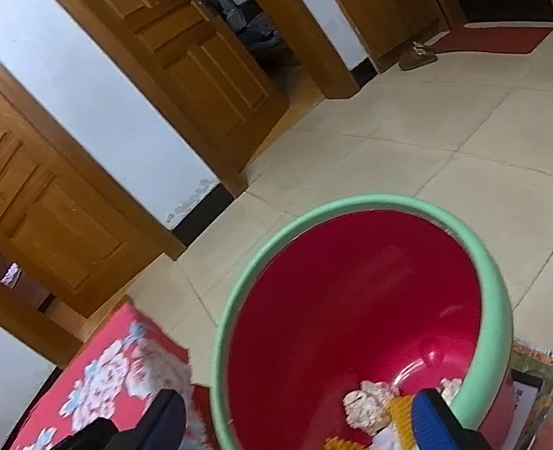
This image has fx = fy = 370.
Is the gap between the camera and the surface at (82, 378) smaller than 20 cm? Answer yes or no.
no
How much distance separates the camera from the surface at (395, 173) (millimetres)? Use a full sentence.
In this image, the depth of the surface at (395, 173) is roughly 1278 mm.
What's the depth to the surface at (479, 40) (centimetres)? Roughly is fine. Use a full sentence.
Relative to the camera, the surface at (479, 40) sits at a depth of 176 cm.
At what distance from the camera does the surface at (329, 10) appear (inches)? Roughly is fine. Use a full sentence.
In camera coordinates, the surface at (329, 10) has a depth of 73 in.
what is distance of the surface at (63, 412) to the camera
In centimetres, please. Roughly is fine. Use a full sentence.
The camera is separated from the surface at (63, 412) by 37 cm.
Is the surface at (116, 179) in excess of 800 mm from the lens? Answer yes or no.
yes
